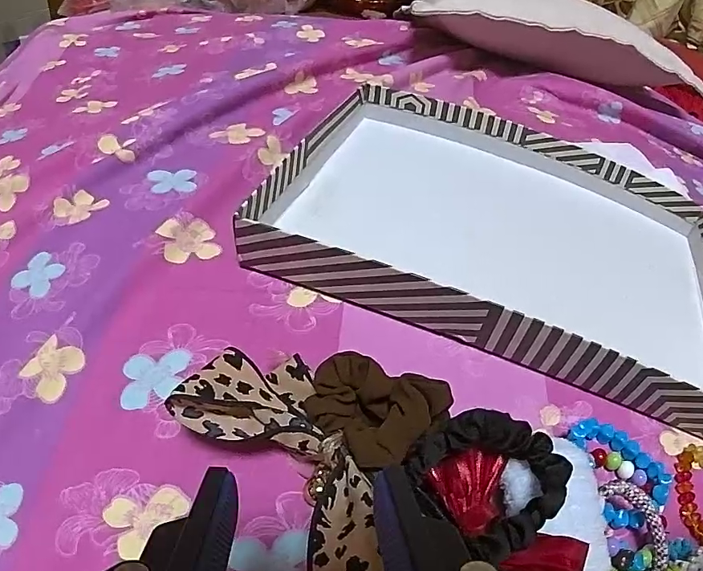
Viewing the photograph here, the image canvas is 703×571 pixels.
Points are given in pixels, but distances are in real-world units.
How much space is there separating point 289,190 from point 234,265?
0.225 ft

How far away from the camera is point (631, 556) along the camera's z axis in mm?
172

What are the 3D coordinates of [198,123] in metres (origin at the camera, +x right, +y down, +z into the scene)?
(-0.131, -0.147, 0.407)

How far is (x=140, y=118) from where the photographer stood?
15.31 inches

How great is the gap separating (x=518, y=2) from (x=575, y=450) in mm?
556

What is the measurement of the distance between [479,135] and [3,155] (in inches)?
17.68

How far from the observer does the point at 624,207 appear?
394mm

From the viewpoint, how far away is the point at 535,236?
343mm

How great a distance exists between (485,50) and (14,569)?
2.405 feet

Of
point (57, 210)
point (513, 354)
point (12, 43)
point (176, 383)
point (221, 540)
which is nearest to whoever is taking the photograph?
point (221, 540)

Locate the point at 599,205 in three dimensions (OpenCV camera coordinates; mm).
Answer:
(216, -75, 388)

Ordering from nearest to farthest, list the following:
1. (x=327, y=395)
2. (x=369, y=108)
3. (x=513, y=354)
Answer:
(x=327, y=395) < (x=513, y=354) < (x=369, y=108)

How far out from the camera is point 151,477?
197 millimetres

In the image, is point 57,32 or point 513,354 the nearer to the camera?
point 513,354

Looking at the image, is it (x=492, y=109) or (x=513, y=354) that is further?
(x=492, y=109)

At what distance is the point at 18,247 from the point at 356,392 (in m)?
0.263

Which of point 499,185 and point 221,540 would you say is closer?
point 221,540

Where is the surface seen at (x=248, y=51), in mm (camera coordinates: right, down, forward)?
(-123, -302, 572)

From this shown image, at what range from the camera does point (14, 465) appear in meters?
0.188

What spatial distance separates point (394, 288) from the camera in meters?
0.258

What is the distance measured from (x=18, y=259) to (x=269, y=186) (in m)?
0.181

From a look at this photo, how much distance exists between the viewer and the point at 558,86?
54.8 centimetres

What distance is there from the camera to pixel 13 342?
238 mm
